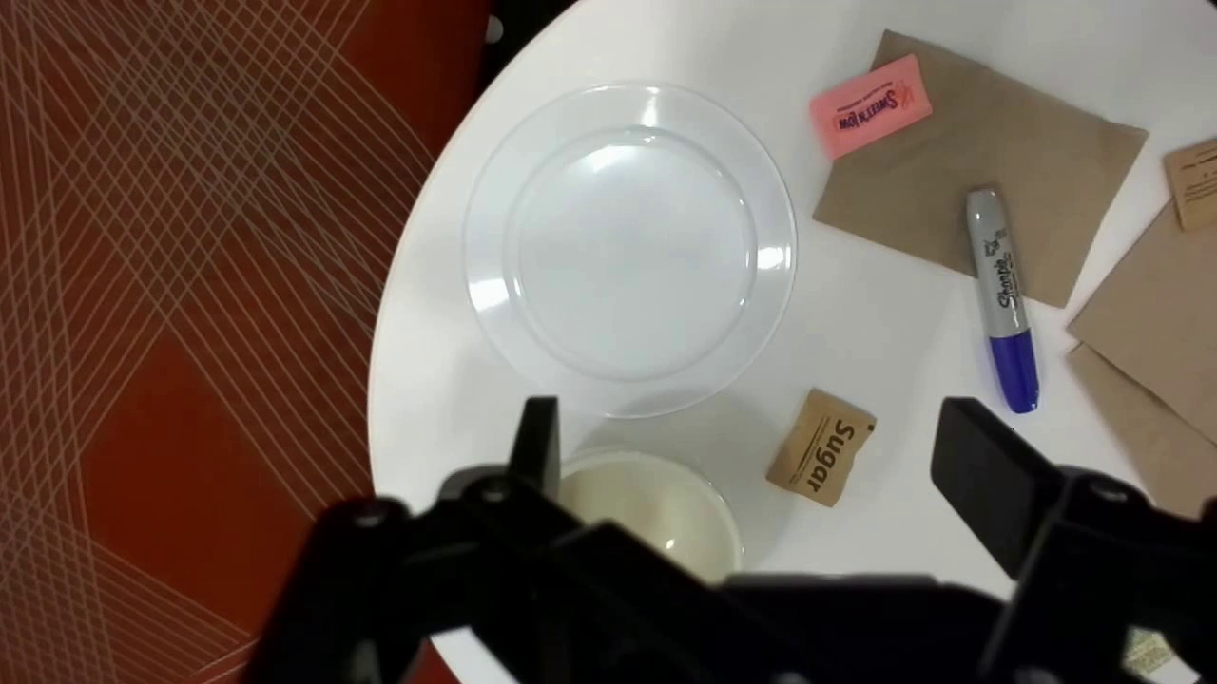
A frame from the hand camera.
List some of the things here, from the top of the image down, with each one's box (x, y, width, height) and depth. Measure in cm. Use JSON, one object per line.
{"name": "brown paper napkin", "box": [814, 31, 334, 276], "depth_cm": 39.8}
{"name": "pink sweetener packet", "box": [810, 54, 123, 107], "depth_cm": 38.5}
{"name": "clear plastic plate", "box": [464, 84, 332, 333], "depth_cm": 39.6}
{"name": "purple sharpie marker", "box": [966, 188, 73, 225], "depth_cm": 40.3}
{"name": "brown paper napkin", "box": [1069, 204, 148, 237], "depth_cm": 42.3}
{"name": "brown paper napkin", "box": [1069, 345, 148, 173], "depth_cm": 44.7}
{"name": "brown sugar packet", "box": [766, 390, 110, 117], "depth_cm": 42.7}
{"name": "white bowl", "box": [558, 450, 185, 133], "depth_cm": 43.0}

